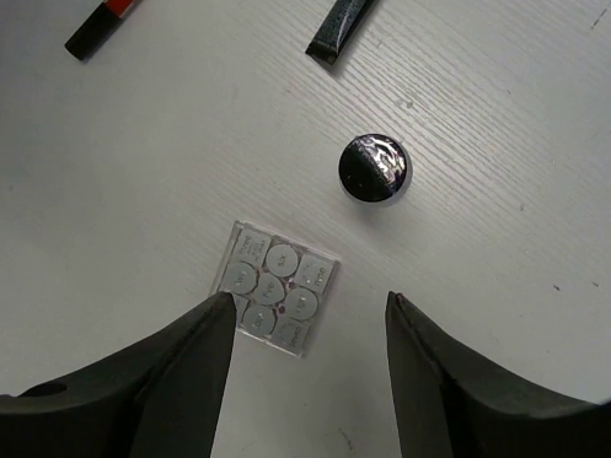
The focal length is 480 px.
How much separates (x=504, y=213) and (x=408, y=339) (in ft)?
0.660

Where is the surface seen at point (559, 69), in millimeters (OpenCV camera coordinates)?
(147, -92, 272)

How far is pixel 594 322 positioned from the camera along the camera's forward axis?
273 millimetres

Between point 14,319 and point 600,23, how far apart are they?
16.64 inches

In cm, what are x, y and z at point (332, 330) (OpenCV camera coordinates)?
(1.7, 6.5, 30.3)

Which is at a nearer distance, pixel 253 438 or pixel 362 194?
pixel 362 194

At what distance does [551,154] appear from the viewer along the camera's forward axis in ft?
0.901

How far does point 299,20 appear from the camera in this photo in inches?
11.80

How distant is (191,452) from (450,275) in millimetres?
217

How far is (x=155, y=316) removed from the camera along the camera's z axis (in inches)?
12.81

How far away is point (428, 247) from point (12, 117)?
0.292 metres

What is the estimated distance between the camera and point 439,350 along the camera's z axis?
0.096 m

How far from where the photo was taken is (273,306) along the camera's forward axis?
29.9 cm

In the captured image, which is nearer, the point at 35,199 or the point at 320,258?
the point at 320,258

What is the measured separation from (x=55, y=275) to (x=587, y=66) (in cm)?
36.3

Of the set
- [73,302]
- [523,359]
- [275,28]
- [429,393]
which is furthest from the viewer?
[73,302]

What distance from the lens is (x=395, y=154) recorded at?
20.5 cm

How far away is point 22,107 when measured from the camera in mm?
337

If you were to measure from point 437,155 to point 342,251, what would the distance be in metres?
0.082

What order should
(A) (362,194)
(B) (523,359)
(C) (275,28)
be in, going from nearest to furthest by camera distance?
1. (A) (362,194)
2. (B) (523,359)
3. (C) (275,28)

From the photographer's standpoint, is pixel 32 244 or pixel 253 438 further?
pixel 32 244

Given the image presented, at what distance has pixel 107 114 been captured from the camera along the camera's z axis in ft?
1.069

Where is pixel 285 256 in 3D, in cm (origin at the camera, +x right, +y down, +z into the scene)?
(-1.2, 1.7, 29.6)
